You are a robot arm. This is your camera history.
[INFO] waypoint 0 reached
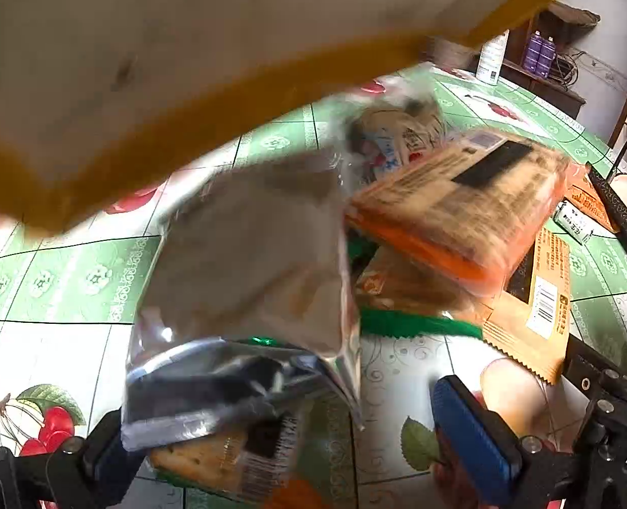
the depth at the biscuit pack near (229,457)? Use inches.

2.8

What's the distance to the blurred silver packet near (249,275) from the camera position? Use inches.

3.2

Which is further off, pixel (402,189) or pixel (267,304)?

pixel (402,189)

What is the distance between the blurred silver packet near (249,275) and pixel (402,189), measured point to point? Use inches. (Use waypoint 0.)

2.6

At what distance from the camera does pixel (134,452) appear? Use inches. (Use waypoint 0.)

2.7

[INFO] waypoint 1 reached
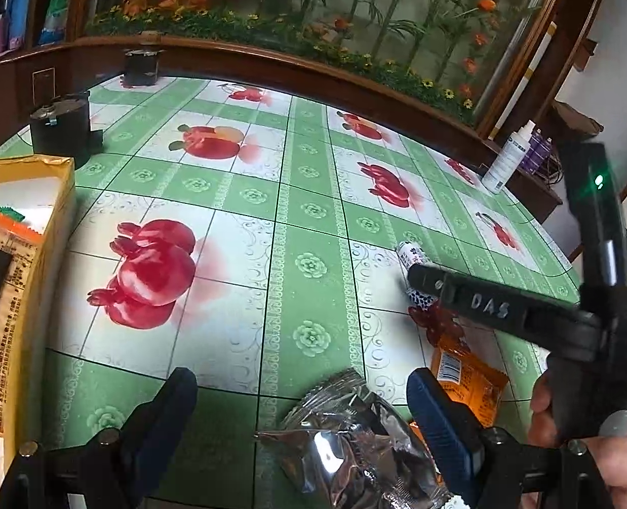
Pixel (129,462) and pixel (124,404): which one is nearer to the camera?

pixel (129,462)

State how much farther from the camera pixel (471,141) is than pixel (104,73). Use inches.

14.5

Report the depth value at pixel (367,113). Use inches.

45.6

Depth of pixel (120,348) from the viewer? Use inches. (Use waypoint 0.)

4.6

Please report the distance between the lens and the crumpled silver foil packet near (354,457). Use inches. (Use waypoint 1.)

4.3

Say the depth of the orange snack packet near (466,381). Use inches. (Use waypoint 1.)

6.8

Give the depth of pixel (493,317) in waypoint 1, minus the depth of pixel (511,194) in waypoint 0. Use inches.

0.8

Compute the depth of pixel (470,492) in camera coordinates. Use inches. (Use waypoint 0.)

3.1

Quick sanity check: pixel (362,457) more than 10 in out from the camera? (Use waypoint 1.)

No

